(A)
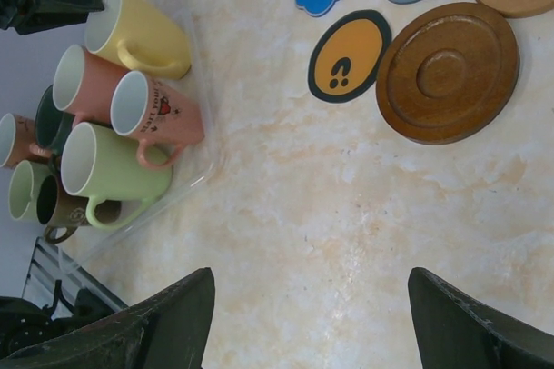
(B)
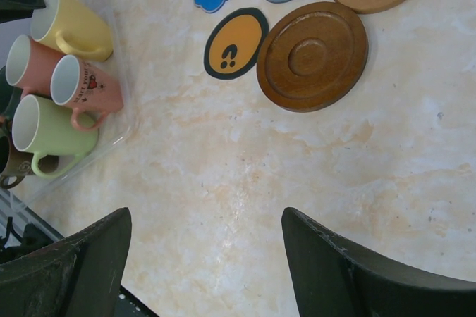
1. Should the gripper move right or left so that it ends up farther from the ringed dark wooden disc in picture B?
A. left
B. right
A.
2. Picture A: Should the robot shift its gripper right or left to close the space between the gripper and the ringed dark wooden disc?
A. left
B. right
B.
